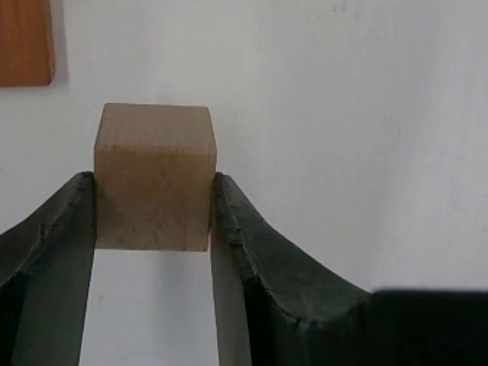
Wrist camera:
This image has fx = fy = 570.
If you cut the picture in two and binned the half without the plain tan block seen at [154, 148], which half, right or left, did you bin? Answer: right
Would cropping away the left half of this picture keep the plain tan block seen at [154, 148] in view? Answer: no
